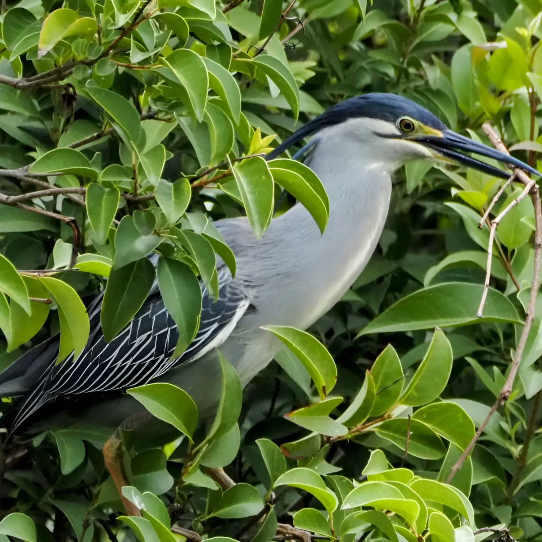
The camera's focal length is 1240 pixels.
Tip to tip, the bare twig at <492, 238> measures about 3 inches.
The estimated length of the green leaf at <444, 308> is 4 inches.
